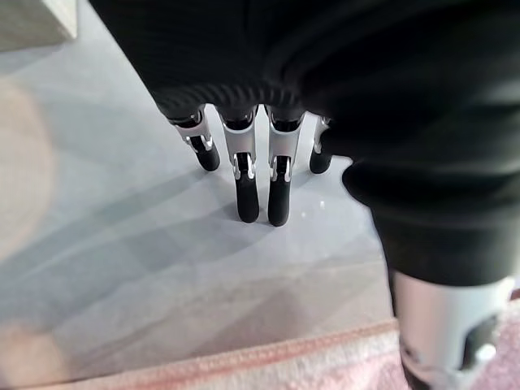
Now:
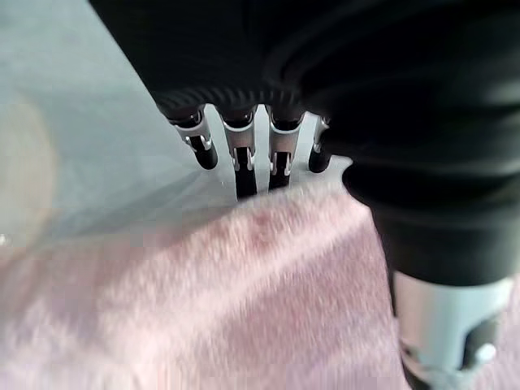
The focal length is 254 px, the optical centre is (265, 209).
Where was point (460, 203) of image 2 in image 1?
on the gripper
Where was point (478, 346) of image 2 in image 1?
on the gripper
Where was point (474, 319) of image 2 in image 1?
on the gripper
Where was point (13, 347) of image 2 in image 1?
out of view
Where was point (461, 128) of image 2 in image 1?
on the gripper
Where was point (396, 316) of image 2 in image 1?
on the gripper
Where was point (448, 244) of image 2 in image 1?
on the gripper
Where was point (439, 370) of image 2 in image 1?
on the gripper
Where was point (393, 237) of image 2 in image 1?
on the gripper
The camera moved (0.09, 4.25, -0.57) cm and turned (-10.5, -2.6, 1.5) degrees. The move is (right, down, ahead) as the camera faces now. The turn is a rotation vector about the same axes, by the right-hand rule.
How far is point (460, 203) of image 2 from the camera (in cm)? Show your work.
Same point in image 1: it moves with the camera, so can't triangulate
Depth ≈ 5.2 cm
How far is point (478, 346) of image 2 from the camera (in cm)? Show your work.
Same point in image 1: it moves with the camera, so can't triangulate
Depth ≈ 6.5 cm
